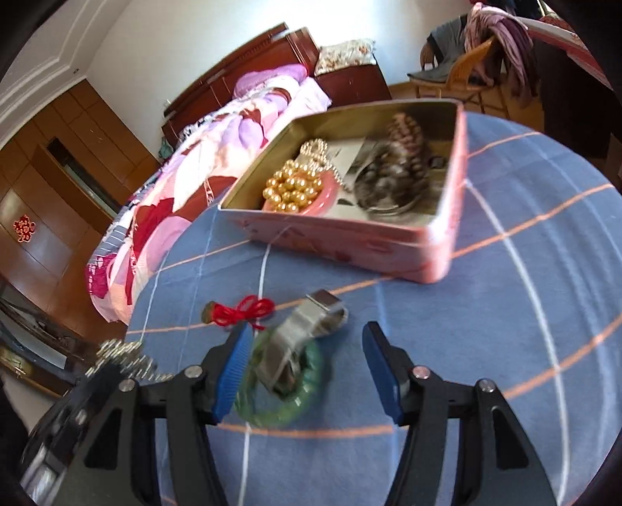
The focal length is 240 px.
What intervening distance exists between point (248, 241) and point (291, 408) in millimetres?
167

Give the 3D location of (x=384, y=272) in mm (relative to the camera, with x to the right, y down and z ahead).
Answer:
(50, 4, 141)

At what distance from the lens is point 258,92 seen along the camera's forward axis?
4.276 ft

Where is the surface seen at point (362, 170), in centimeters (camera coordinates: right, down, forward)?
(5.1, -8.2, 18.9)

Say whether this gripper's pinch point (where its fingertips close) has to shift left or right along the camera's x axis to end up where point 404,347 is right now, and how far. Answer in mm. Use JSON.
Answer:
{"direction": "right", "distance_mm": 52}

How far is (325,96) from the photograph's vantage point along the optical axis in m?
1.54

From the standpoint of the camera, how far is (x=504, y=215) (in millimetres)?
114

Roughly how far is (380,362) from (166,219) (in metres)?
0.64

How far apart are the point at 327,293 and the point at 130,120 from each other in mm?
3829

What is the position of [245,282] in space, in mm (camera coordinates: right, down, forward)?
(-51, 14, 204)

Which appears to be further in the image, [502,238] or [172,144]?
[172,144]

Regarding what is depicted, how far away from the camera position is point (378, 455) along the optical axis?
0.09m

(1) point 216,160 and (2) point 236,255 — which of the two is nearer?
(2) point 236,255

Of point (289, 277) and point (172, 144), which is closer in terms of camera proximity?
point (289, 277)

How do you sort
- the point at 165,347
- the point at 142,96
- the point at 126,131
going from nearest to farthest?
the point at 165,347 → the point at 142,96 → the point at 126,131

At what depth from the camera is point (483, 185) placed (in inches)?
5.29

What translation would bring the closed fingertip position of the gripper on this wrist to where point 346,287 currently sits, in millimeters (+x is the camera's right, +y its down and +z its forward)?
(27, -23, 23)

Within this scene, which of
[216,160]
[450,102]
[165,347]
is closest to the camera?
[450,102]

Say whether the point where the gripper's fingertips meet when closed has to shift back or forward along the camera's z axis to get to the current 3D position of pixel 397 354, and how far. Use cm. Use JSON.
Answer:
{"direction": "back", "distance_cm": 4.6}

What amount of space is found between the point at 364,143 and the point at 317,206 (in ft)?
0.33

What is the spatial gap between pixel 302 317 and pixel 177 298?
0.19m

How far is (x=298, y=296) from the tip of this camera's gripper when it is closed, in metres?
0.04

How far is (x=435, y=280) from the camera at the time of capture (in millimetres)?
123

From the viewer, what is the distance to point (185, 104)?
6.370 feet

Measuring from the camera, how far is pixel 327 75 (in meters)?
1.43

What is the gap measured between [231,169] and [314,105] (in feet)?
3.60

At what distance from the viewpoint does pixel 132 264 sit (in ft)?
2.23
